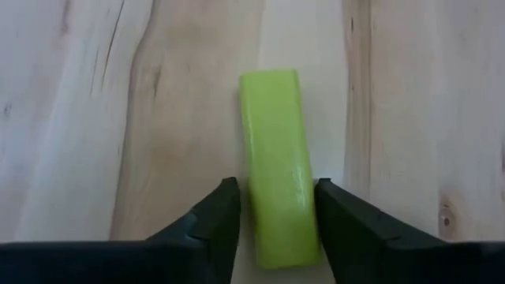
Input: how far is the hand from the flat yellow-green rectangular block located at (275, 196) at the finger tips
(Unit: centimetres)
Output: 2.2cm, roughly.
